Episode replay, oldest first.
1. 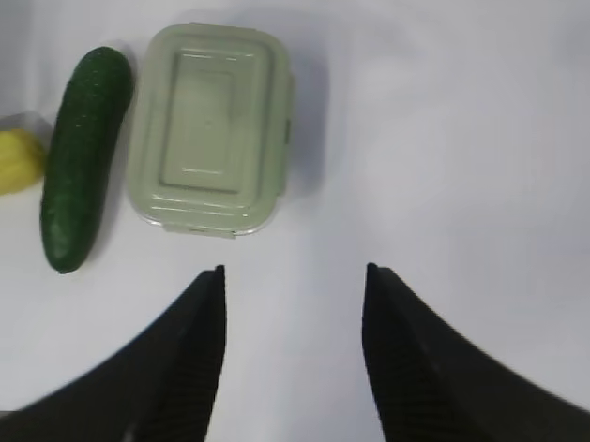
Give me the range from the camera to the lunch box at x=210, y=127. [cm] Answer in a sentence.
The depth is 30.8 cm.
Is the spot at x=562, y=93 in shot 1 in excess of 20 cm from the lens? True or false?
True.
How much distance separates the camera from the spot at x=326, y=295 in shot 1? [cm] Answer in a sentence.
It's 35.2 cm away.
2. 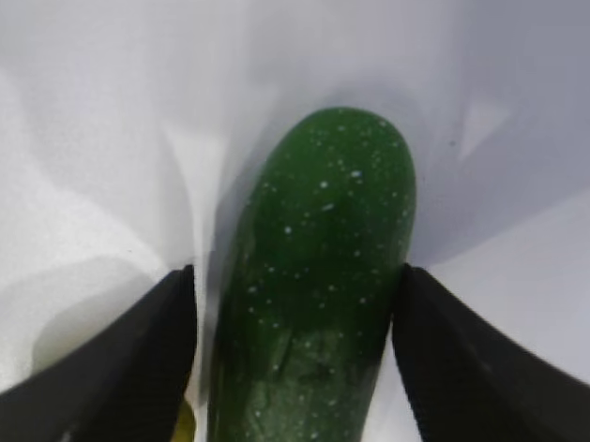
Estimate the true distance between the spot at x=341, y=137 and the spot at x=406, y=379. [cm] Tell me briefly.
Straight line: 6.1 cm.
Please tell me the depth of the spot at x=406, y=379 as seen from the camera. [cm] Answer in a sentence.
The spot at x=406, y=379 sits about 11.3 cm away.
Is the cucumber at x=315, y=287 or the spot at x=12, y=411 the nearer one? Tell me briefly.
Closer: the spot at x=12, y=411
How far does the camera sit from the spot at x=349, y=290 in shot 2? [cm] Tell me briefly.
About 9.8 cm.
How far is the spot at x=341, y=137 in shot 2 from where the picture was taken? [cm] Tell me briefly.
9.8 cm, roughly.
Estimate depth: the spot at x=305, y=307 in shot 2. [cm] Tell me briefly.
Roughly 9.8 cm.
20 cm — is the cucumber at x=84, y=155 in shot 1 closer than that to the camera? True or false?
False.
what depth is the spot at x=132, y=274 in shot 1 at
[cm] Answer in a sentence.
That's 35.8 cm.
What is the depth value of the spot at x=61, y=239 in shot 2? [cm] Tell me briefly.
14.3 cm.
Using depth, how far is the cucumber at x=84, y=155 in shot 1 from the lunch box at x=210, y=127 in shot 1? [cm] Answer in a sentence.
My estimate is 9.8 cm.
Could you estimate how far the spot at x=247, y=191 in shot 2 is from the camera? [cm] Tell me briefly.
Somewhere near 13.9 cm.
